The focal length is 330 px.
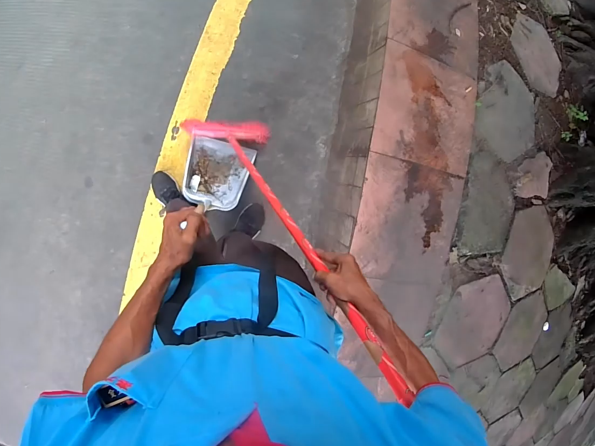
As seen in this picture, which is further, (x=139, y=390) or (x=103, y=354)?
(x=103, y=354)

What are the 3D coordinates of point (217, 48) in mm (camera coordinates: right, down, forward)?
(-305, -730, 1213)

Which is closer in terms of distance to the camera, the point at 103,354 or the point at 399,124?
the point at 103,354

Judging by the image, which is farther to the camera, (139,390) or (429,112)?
(429,112)

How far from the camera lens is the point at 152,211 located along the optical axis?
126.5 cm

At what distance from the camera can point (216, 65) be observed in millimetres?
1225

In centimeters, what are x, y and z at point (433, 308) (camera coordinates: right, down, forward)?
(52.6, 31.7, 115.8)

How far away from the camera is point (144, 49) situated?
1153 mm

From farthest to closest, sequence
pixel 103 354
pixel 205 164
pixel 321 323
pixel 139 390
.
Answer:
pixel 205 164 → pixel 321 323 → pixel 103 354 → pixel 139 390

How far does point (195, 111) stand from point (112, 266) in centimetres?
76.4

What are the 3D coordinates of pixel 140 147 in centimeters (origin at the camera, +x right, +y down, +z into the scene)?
(-63.0, -31.4, 121.6)

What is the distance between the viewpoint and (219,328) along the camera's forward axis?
0.426 m

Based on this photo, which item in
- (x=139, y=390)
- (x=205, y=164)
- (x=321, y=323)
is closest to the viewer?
(x=139, y=390)

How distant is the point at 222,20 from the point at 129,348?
1.320 meters

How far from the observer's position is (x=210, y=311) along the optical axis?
45.8 centimetres

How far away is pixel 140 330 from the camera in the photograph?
1.391 ft

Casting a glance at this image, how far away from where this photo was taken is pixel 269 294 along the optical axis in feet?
1.730

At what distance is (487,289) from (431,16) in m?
1.063

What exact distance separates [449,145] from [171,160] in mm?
1073

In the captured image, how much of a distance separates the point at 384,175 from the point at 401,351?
66.1cm

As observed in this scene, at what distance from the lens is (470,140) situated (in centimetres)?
108.8

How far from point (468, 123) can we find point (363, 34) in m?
0.526

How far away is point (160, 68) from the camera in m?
1.178
